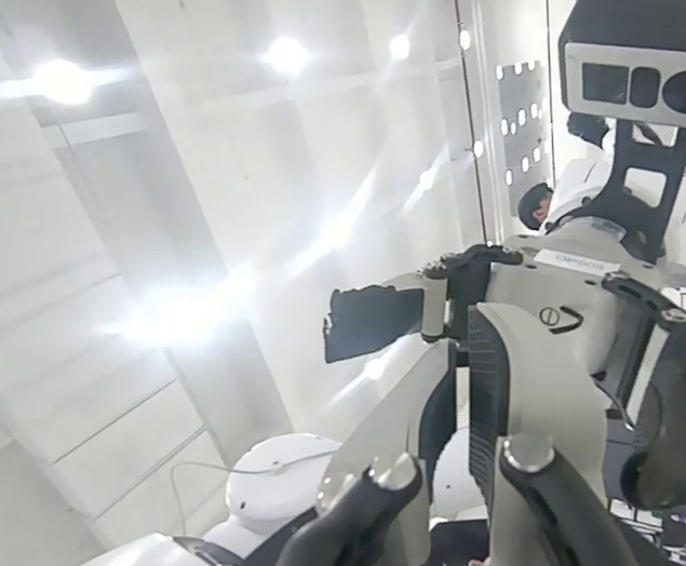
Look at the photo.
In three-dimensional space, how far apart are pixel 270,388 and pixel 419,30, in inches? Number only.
159.4
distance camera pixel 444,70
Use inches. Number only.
224.5
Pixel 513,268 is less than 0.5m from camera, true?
Yes
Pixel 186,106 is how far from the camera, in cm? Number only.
355.5
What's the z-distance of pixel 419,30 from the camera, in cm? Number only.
539.4
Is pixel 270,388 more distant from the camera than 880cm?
No
